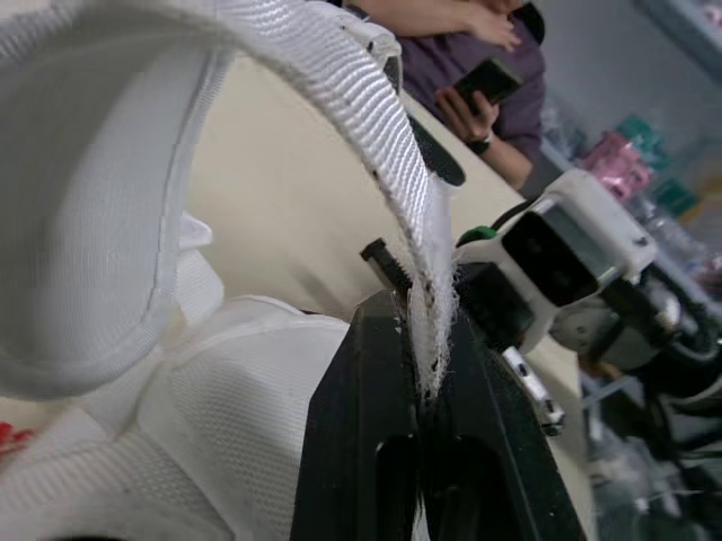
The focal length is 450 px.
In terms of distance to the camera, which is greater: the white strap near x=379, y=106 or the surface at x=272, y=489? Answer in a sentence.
That would be the surface at x=272, y=489.
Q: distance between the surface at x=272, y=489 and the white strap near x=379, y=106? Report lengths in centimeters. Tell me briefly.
Roughly 7.6cm.
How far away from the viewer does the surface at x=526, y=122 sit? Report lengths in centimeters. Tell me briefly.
Looks like 102.7cm.
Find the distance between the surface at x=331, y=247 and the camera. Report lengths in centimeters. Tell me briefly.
Close to 28.1cm.
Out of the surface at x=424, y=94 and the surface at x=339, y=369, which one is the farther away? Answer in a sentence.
The surface at x=424, y=94 lies farther out.
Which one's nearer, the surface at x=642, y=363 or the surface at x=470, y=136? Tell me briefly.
the surface at x=642, y=363
